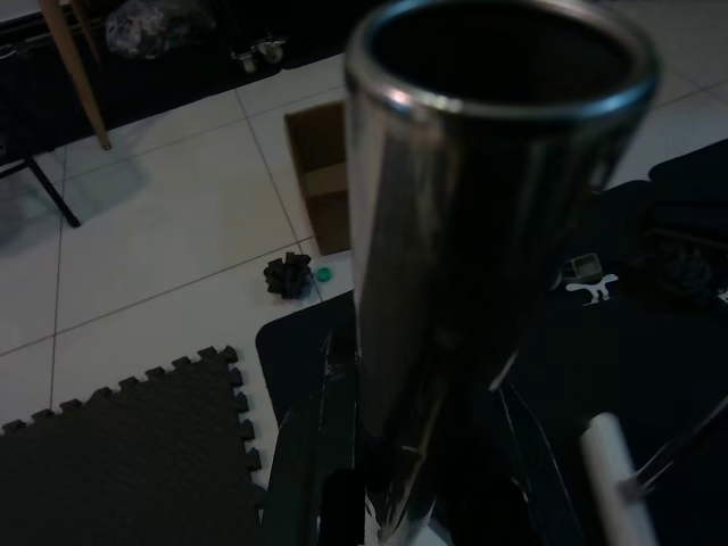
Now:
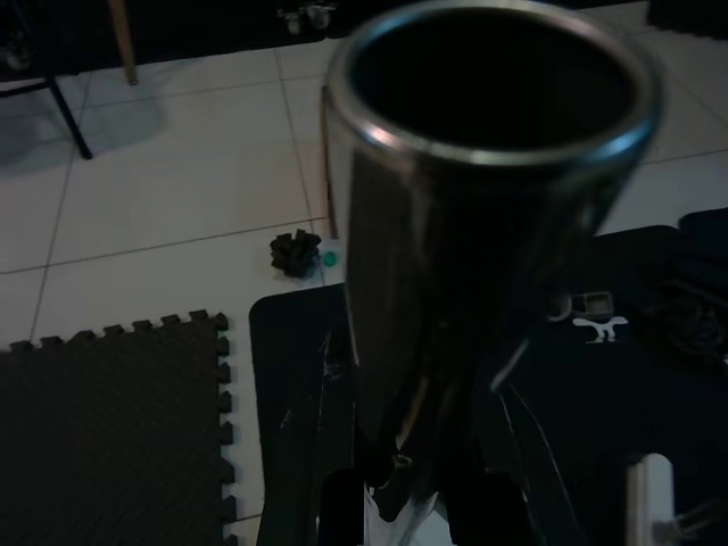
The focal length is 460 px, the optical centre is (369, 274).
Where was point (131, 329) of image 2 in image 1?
[145, 378]
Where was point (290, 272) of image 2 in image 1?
[287, 295]
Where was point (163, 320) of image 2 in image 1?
[174, 364]
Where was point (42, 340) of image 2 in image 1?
[62, 406]
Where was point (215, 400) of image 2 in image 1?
[237, 430]
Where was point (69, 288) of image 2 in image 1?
[79, 351]
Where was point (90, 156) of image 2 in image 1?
[78, 224]
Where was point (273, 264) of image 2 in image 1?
[269, 290]
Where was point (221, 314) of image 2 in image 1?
[228, 347]
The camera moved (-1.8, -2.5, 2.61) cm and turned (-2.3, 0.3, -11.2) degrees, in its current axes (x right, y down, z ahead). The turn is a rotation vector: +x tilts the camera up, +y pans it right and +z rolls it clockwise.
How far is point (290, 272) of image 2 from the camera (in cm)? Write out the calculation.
In image 1: (287, 295)
Lens distortion: small
Corrected for the turn = (287, 295) rotated by (2.3, -0.3, 11.2) degrees = (284, 260)
Disparity in y = 260 - 272 = -12 px
Pixels from centre = 260 - 274 = -14 px
Depth = (focal length * move down - pixels from centre * move ahead) / disparity = (460 * (-2.5) - (-14) * 2.61) / (-12) = (-1150 - (-36.54)) / (-12) = -1113.46 / (-12) = 92.8 cm
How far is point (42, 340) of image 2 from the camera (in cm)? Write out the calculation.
In image 1: (62, 406)
Lens distortion: small
Corrected for the turn = (62, 406) rotated by (2.3, -0.3, 11.2) degrees = (43, 325)
Disparity in y = 325 - 340 = -15 px
Pixels from centre = 325 - 274 = 51 px
Depth = (focal length * move down - pixels from centre * move ahead) / disparity = (460 * (-2.5) - 51 * 2.61) / (-15) = (-1150 - 133.11) / (-15) = -1283.11 / (-15) = 85.5 cm
